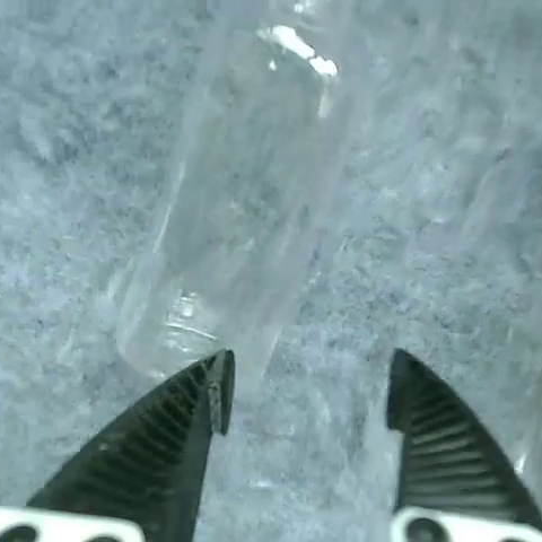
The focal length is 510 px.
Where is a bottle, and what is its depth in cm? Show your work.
Location: (274, 102)
Edges: (172, 163), (326, 213)
Span in the image = sqrt((326 - 172)^2 + (213 - 163)^2) = 162 px
True span ≈ 4.8 cm
Depth = focal length * true span / span in the image = 510 * 4.8 / 162 = 15.1 cm
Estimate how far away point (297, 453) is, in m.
0.163
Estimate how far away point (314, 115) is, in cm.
15.0
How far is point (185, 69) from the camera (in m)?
0.148
